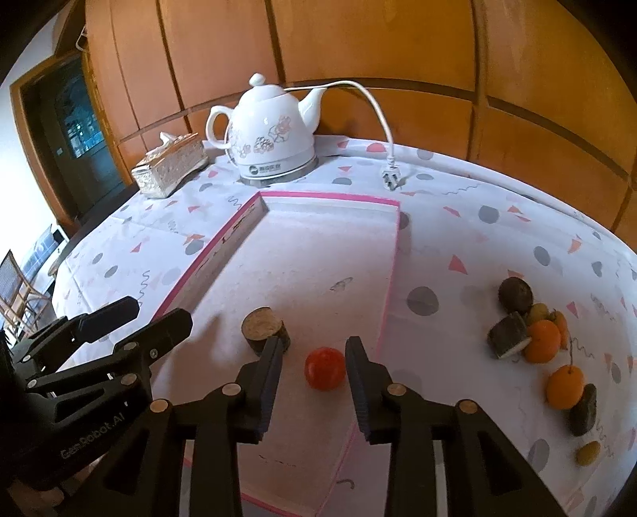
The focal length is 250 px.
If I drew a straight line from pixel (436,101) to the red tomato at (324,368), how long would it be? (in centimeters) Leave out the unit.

43.6

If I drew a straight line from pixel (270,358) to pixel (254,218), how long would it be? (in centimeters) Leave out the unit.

25.3

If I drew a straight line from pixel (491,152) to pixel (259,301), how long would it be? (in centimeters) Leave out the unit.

44.8

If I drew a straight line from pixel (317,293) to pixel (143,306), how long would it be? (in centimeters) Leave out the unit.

21.2

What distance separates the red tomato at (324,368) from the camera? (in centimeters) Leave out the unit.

15.1

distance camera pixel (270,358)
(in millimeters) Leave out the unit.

99

